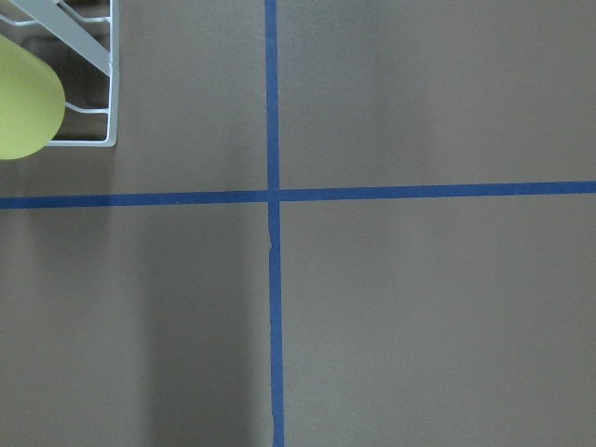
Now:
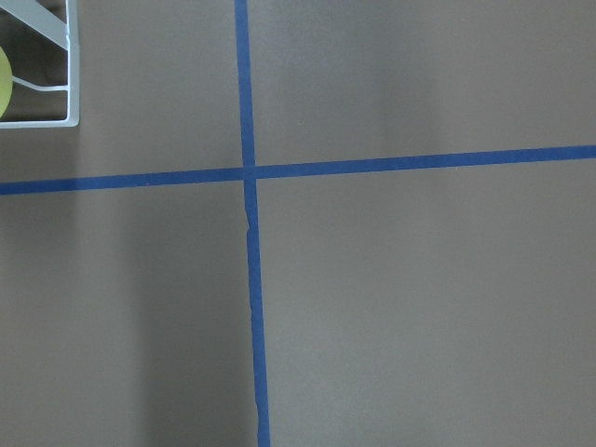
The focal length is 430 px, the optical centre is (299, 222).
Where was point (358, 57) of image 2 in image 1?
[377, 93]
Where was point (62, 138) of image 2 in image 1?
[100, 157]
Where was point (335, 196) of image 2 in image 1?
[353, 219]
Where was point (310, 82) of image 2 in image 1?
[333, 114]
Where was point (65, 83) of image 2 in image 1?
[106, 106]
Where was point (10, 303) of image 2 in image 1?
[41, 310]
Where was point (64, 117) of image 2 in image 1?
[104, 138]
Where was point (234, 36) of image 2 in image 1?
[263, 70]
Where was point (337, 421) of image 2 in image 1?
[348, 433]
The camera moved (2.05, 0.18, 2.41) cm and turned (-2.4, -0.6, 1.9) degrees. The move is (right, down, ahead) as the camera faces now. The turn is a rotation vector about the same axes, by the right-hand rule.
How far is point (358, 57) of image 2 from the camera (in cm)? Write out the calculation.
Match in image 1: (377, 93)
Lens distortion: small
Without the rotation = (377, 93) rotated by (2.4, 0.6, -1.9) degrees = (378, 70)
Disparity in x = 378 - 358 = 20 px
Pixels from centre = 378 - 299 = 79 px
Depth = (focal length · move right - pixels from centre · move ahead) / disparity = (430 · 2.05 - 79 · 2.41) / 20 = (881.5 - 190.39) / 20 = 691.11 / 20 = 34.6 cm
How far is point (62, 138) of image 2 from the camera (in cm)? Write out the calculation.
Match in image 1: (100, 157)
Lens distortion: small
Without the rotation = (100, 157) rotated by (2.4, 0.6, -1.9) degrees = (102, 145)
Disparity in x = 102 - 62 = 40 px
Pixels from centre = 102 - 299 = -197 px
Depth = (focal length · move right - pixels from centre · move ahead) / disparity = (430 · 2.05 - (-197) · 2.41) / 40 = (881.5 - (-474.77)) / 40 = 1356.27 / 40 = 33.9 cm
